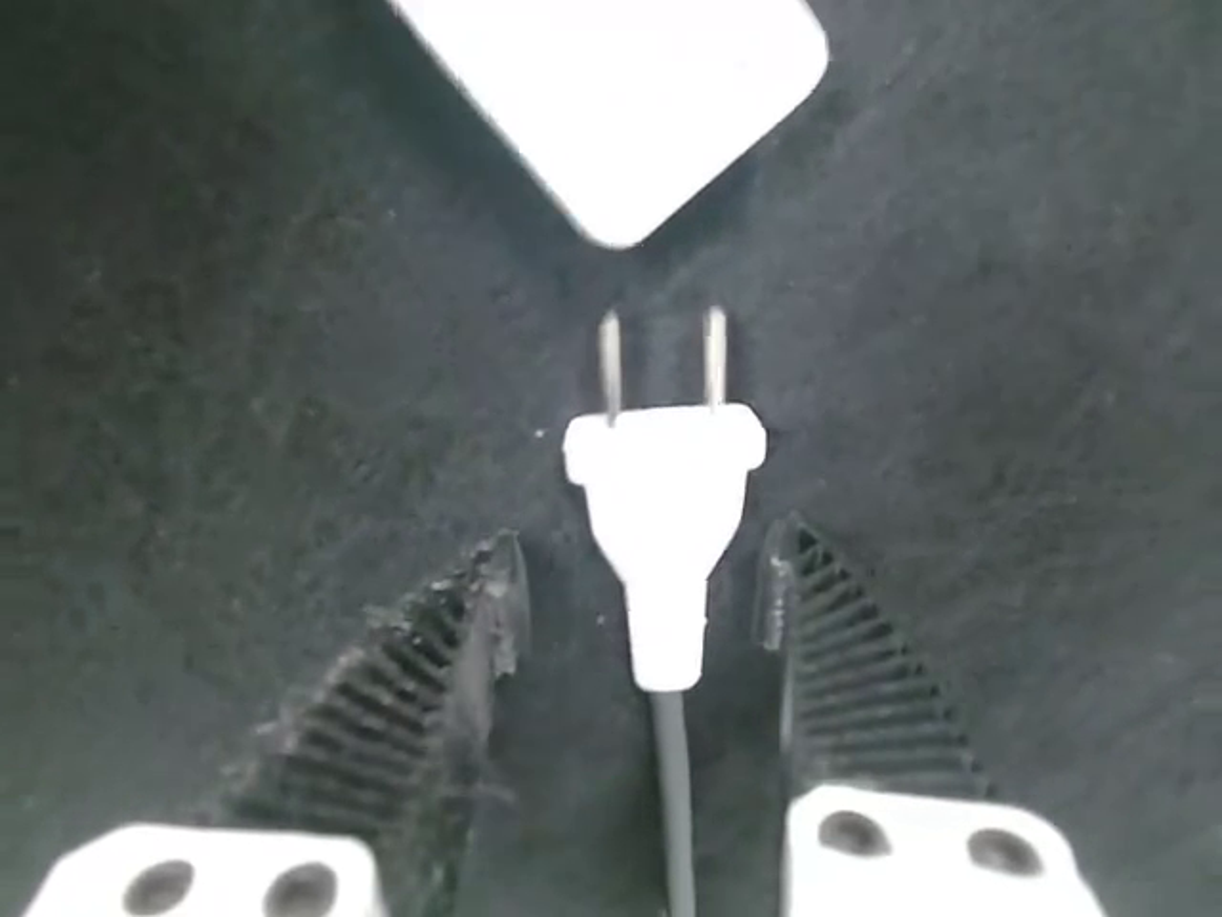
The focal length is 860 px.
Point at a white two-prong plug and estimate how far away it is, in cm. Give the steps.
Position in the image: (659, 472)
Edges: (591, 520), (761, 464)
Apparent span = √((761 - 591)² + (520 - 464)²) = 179 px
Real span ≈ 2.5 cm
Distance = focal length × real span / apparent span = 860 × 2.5 / 179 = 12.0 cm
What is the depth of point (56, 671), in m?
0.12
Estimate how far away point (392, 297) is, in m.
0.11
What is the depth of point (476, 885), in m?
0.14
